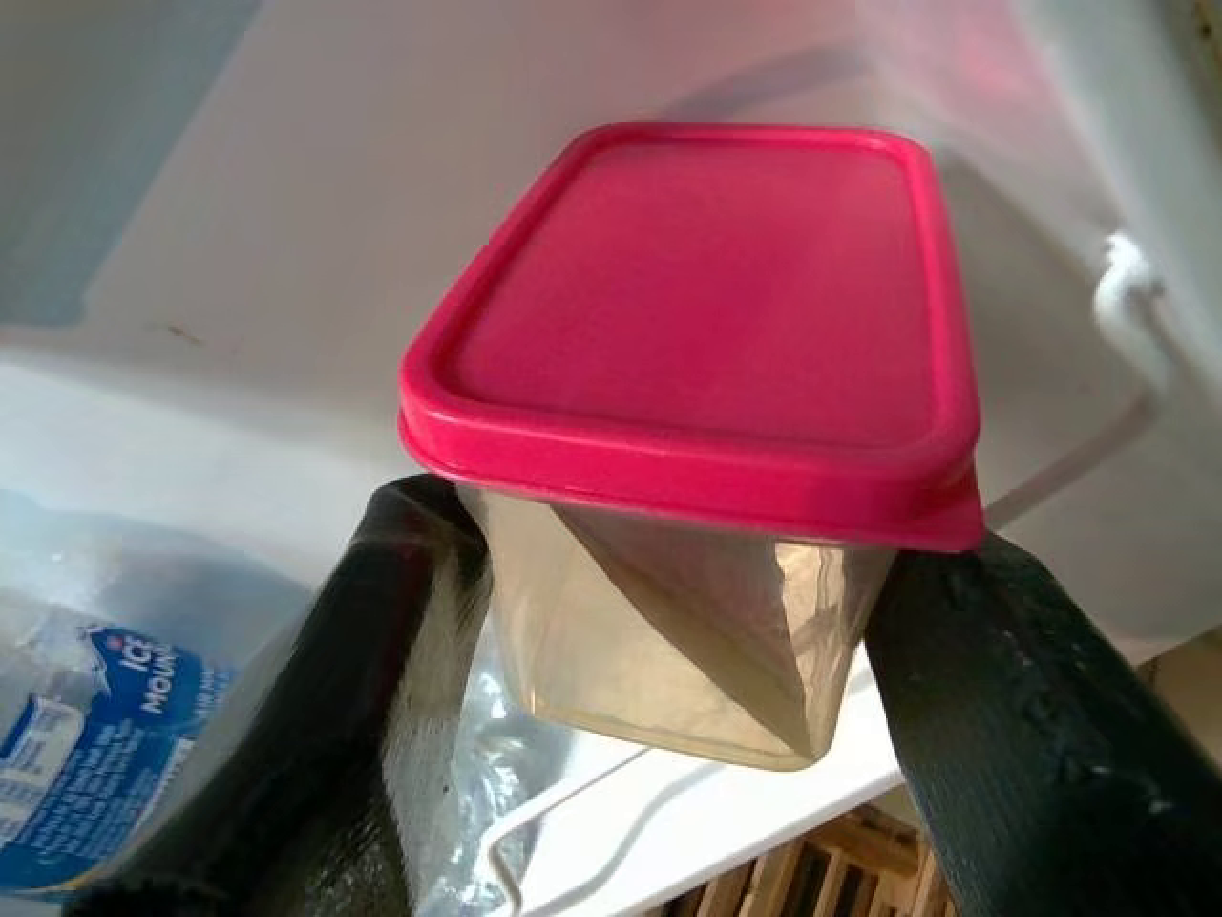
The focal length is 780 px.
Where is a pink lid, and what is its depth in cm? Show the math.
Location: (711, 325)
Opposite edges: (430, 321), (966, 342)
Apparent span = sqrt((966 - 430)^2 + (342 - 321)^2) = 536 px
True span: about 5.5 cm
Depth = focal length * true span / apparent span = 780 * 5.5 / 536 = 8.0 cm
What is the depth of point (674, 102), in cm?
11.4
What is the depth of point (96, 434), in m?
0.164
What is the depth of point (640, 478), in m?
0.068
